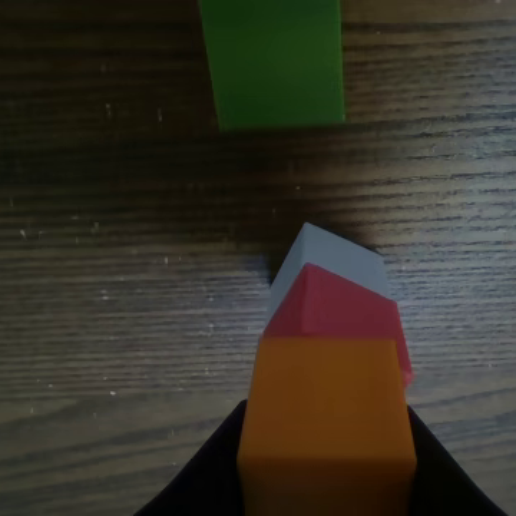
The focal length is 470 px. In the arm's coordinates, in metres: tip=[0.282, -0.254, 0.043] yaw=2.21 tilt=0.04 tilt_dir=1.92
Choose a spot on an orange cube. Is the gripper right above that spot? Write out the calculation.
Orange cube: at (326, 463)
Where the gripper would land: (317, 291)
Gap right in the image ≈ 0.000 m
Gap up in the image ≈ 0.017 m (measured parallel to the ground, though from here the point appears below the landing spot)
Image right, in the arm's axes = (cos(yaw), sin(yaw)) = (cos(2.21), sin(2.21)) = (-0.597, 0.803)
Image up, in the arm's axes = (-sin(yaw), cos(yaw)) = (-0.803, -0.597)
Move = gap right × image right + gap up × image up = 0.000 × (-0.597, 0.803) + 0.017 × (-0.803, -0.597) = (-0.014, -0.010) m
New position = tip + move = (0.282, -0.254) + (-0.014, -0.010) = (0.268, -0.264) m
Distance to move = √((-0.014)² + (-0.010)²) = 0.017 m
Lined up (within 0.02 m)? 0.017 < 0.02, so yes
